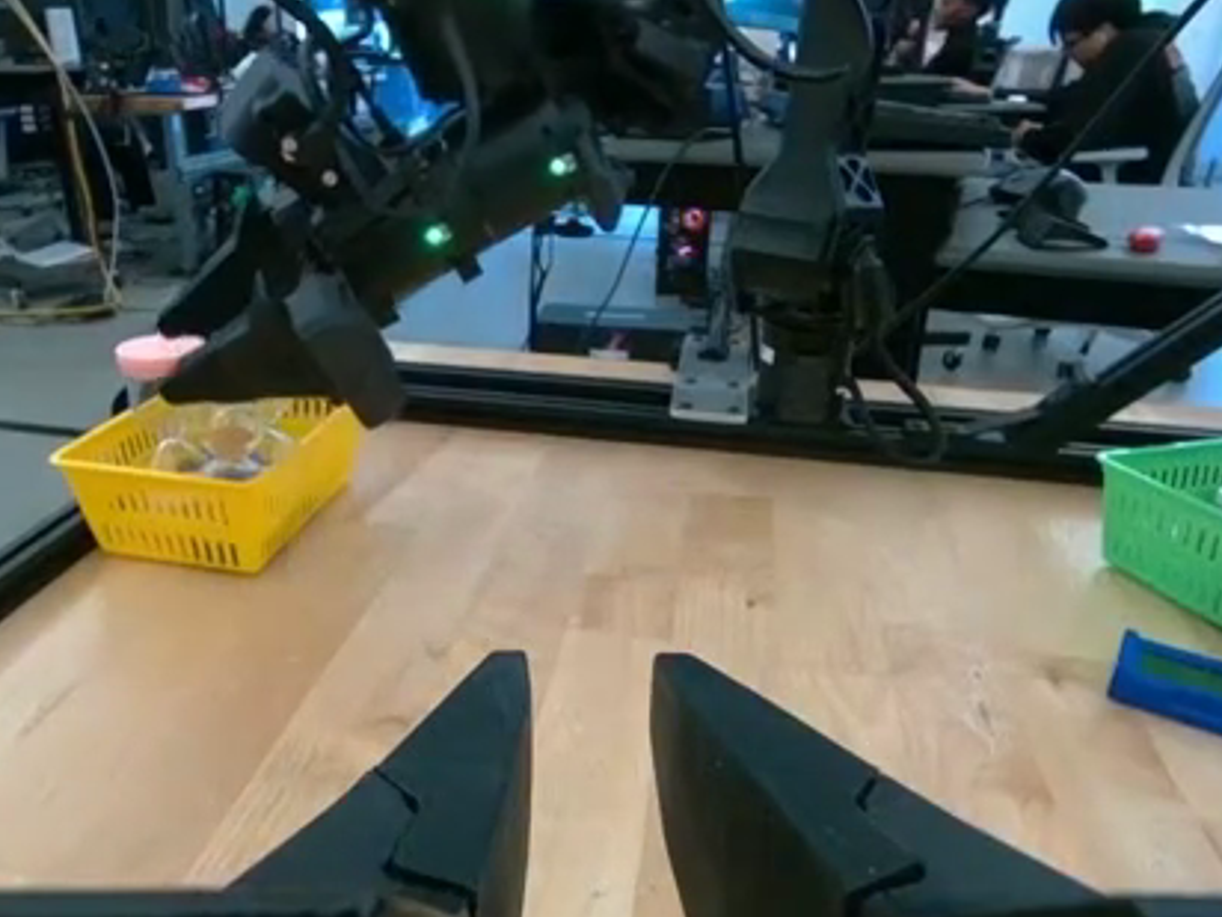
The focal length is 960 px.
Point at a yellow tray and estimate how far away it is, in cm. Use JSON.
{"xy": [164, 517], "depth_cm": 46.7}
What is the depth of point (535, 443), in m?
0.633
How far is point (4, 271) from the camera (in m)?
3.979
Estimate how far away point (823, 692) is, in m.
0.396
